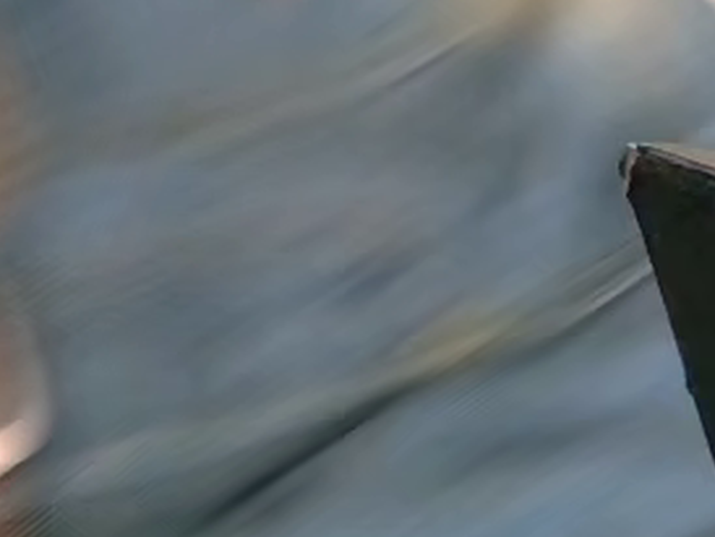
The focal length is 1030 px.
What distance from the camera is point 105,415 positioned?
18.0 centimetres

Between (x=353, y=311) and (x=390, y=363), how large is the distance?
14 mm

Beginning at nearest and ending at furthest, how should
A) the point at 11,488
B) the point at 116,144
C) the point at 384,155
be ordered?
the point at 11,488 < the point at 116,144 < the point at 384,155

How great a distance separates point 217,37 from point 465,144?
7.9 cm

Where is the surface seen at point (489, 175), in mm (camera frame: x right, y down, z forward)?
(35, -26, 298)

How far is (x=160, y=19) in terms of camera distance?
0.261 m

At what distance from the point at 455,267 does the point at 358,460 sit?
7.0cm

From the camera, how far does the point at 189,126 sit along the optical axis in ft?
0.806

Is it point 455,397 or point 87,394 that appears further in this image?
point 455,397

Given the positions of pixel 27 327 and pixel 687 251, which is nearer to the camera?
pixel 687 251

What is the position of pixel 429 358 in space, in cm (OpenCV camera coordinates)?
(1.5, 2.0, 23.9)

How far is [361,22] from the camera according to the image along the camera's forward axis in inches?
12.38

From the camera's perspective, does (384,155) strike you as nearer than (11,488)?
No

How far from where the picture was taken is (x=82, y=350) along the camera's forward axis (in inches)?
7.28

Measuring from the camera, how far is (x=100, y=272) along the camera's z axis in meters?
0.199

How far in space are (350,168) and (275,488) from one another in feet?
0.337

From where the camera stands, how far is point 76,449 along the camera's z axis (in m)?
0.173

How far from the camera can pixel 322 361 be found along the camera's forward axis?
0.220 metres

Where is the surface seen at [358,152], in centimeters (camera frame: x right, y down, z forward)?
(-0.1, -3.1, 27.7)

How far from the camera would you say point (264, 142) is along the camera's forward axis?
0.850 ft

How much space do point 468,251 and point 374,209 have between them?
0.027 meters

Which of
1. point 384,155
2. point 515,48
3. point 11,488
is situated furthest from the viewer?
point 515,48

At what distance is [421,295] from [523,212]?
5.6cm
